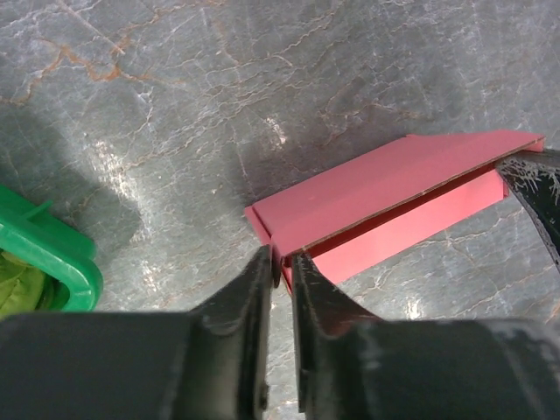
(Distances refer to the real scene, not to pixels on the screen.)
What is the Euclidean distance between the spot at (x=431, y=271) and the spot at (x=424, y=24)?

about 18.5cm

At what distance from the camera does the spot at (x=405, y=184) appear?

about 15.5cm

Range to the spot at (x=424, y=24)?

about 22.6cm

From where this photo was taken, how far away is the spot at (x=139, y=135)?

about 20.2cm

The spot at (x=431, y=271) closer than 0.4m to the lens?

yes

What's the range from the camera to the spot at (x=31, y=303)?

about 17.4cm

